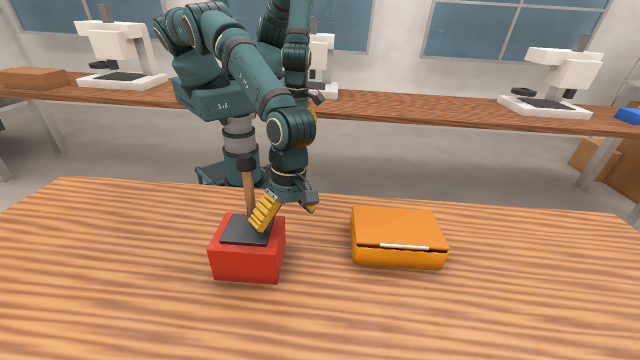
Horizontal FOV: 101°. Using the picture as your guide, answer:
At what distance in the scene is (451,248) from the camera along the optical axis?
25.52 inches

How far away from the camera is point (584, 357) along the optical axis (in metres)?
0.450

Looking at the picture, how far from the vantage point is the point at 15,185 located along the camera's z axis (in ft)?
6.604

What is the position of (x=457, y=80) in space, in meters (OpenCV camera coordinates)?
(1.730, -1.252, 3.339)

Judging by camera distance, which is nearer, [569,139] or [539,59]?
[539,59]

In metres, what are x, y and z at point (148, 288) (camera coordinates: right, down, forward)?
(-0.334, 0.211, 0.517)

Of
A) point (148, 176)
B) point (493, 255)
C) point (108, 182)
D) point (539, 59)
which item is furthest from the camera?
point (148, 176)

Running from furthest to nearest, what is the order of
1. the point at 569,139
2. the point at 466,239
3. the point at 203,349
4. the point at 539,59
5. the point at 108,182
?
the point at 569,139, the point at 539,59, the point at 108,182, the point at 466,239, the point at 203,349

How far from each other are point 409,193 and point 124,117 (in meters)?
3.455

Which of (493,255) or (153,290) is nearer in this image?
(153,290)

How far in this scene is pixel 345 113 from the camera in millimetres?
1600

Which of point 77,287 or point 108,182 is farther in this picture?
point 108,182

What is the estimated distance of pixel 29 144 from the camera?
2570mm

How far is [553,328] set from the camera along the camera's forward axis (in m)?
0.490

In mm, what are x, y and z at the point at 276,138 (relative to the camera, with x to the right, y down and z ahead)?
(-71, -67, 432)

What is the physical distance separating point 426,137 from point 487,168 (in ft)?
2.656

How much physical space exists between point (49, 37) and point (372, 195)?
4.393 meters

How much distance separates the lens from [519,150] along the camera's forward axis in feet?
9.995

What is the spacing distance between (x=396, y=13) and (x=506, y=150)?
1994 millimetres

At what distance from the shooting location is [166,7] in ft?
9.290

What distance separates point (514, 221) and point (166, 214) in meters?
0.955

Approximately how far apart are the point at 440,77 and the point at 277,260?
11.620 feet

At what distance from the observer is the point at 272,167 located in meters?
0.493
